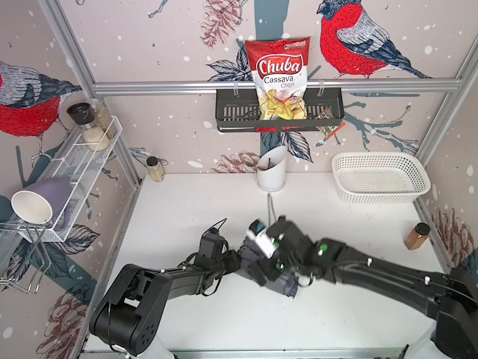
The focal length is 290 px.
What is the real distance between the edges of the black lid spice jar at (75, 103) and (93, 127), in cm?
8.0
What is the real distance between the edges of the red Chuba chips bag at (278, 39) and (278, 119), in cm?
21.4
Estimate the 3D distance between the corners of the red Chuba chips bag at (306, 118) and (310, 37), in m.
0.221
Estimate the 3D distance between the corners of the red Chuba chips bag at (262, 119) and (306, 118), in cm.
13.7
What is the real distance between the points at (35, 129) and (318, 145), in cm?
94.0
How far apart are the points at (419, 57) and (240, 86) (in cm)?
57.4
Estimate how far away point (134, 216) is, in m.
1.139
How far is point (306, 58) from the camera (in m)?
0.836
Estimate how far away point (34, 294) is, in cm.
64.0
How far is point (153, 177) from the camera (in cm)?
123.4
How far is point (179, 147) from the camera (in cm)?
118.0
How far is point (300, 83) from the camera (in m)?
0.860
